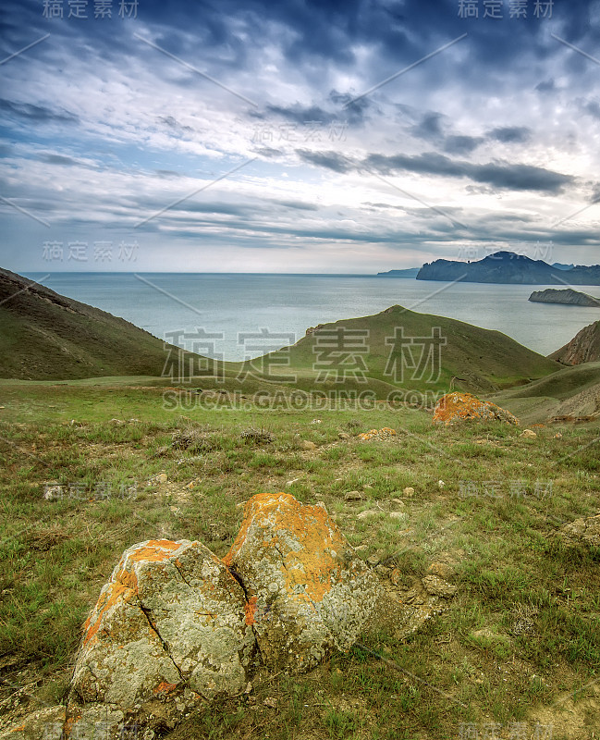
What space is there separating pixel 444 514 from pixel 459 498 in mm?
892

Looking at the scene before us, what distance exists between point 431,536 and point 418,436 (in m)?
6.63

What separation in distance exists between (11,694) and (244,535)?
7.97 ft

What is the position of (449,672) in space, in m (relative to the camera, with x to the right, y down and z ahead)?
(1.49, 3.01, 3.68)

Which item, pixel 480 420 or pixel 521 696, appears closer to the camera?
pixel 521 696

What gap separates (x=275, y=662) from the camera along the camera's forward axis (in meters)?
3.58

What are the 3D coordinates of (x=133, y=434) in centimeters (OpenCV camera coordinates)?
(-520, 201, 1154)

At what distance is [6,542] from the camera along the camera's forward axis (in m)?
5.70

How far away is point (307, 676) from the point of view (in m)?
3.56

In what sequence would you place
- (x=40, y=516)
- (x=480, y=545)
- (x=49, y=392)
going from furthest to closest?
(x=49, y=392), (x=40, y=516), (x=480, y=545)

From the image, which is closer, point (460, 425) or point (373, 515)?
point (373, 515)

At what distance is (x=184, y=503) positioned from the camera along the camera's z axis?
7109mm

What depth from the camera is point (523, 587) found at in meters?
4.67

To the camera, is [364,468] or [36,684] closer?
[36,684]

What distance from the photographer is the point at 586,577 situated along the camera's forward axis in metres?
4.82

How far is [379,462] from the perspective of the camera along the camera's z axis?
30.9 feet

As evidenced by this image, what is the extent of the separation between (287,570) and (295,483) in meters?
4.05

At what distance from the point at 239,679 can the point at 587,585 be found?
4.40m

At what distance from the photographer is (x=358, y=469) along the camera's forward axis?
8.90 meters

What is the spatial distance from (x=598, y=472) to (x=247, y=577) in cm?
848

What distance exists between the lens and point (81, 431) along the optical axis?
1160cm

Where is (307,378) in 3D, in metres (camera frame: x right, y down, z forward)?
(1.04, 1.24, 52.00)

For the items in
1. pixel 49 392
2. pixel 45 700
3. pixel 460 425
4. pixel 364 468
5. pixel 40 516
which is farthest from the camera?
pixel 49 392
